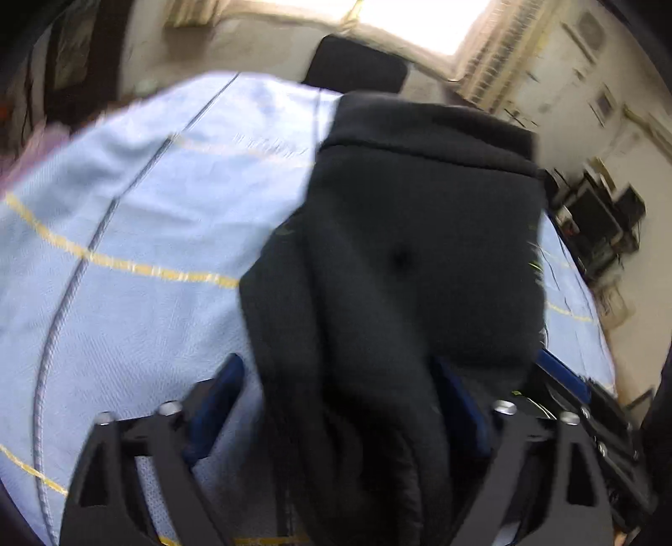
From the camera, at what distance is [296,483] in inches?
4.00

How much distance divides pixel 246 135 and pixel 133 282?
0.21 metres

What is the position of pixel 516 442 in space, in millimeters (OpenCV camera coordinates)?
(52, 45, 51)

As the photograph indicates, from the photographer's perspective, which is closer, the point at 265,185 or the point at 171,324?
the point at 171,324

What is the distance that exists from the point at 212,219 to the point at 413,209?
141 millimetres

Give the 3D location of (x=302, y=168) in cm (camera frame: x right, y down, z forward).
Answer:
(-3.6, -11.9, 24.2)

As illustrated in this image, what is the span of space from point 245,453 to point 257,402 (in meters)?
0.03

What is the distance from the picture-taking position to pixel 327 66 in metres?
0.82

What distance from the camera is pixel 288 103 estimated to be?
0.33m

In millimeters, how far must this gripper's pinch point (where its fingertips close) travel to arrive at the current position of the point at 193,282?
97

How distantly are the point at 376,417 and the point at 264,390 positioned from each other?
0.06m

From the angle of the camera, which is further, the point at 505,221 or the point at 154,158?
the point at 154,158

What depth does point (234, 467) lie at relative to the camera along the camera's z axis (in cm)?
9.8

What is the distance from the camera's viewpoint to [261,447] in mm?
109

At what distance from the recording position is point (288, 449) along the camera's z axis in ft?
0.37

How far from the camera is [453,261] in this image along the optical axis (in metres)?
0.11

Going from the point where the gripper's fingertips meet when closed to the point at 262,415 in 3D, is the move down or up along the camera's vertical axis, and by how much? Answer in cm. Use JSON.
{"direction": "down", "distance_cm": 3.2}

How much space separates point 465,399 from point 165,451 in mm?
97

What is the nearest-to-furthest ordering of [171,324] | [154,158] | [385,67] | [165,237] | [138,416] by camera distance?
[138,416] → [171,324] → [165,237] → [154,158] → [385,67]

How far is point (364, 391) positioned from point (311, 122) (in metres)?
0.35

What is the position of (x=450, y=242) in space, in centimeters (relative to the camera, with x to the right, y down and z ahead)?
(5.4, -2.1, 11.4)

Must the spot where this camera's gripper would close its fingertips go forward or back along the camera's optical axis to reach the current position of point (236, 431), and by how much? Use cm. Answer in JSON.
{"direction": "back", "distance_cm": 2.1}

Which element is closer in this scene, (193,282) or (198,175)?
(193,282)

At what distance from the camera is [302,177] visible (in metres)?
0.23

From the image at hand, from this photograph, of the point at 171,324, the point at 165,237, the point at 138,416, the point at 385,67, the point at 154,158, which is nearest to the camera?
the point at 138,416

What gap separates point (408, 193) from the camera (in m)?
0.12

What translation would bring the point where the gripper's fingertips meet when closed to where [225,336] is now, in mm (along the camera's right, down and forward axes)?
(-62, -6, 3)
